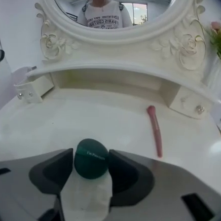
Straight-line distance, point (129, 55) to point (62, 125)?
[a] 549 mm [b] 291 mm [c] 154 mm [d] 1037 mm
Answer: [b] 291 mm
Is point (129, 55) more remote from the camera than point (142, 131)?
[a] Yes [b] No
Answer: [a] Yes
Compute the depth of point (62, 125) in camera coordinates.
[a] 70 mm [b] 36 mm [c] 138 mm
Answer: [c] 138 mm
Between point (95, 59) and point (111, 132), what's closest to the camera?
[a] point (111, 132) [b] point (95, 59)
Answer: [a] point (111, 132)
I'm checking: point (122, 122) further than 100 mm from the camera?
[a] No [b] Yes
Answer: [b] Yes
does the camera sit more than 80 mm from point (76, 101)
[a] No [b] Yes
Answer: [b] Yes
